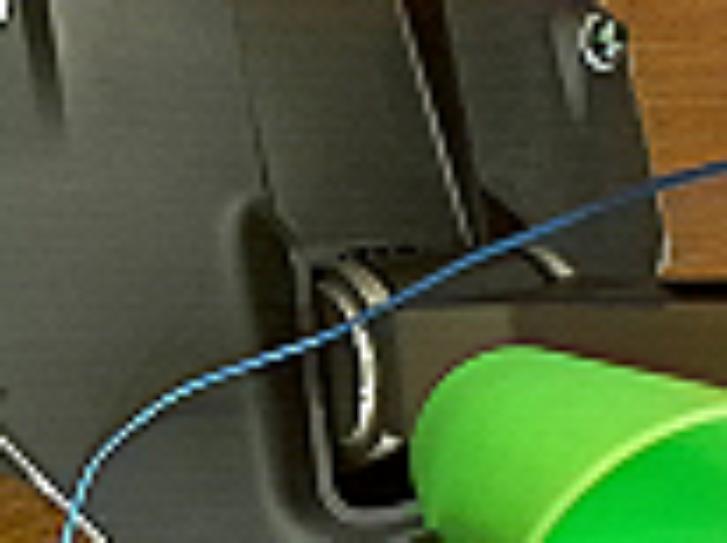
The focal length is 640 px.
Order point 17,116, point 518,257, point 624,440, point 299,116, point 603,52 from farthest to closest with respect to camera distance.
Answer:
point 603,52 > point 299,116 > point 518,257 > point 17,116 > point 624,440

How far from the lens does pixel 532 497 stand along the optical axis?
152 millimetres

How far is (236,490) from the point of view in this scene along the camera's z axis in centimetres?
39.3

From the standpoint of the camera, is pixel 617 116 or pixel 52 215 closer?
pixel 52 215

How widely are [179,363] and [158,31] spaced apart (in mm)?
221

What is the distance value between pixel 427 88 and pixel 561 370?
43.3 cm

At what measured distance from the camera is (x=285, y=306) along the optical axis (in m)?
0.41

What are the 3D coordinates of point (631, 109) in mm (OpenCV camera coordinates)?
(268, -163, 659)

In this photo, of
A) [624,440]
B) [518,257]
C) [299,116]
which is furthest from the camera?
[299,116]

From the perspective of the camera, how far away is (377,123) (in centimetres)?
54.5

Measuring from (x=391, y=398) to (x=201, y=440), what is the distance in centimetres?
12.6

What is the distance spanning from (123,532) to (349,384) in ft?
0.52

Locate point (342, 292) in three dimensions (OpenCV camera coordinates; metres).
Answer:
(-0.013, 0.013, 0.376)

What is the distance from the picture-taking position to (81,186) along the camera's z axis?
1.274 feet

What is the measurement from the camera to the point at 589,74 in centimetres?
63.3

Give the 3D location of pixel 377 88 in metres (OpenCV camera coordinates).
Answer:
(0.012, -0.157, 0.554)

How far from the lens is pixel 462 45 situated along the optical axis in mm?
561

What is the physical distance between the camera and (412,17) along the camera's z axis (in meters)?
0.58

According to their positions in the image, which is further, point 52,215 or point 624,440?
point 52,215

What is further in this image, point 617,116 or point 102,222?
point 617,116

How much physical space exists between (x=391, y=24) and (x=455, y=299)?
33.1cm

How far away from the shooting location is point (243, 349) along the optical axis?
0.41 m

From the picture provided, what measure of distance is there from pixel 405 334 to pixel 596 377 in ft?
0.53
